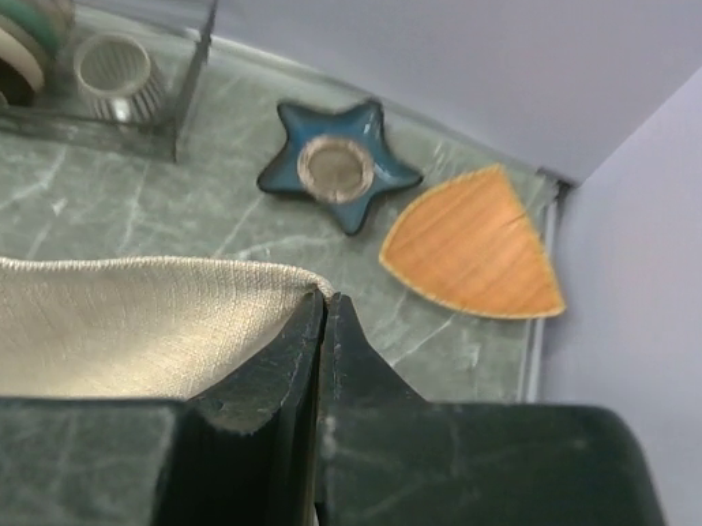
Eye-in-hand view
depth check: the point at 440,194 beyond the point at 633,66?

Yes.

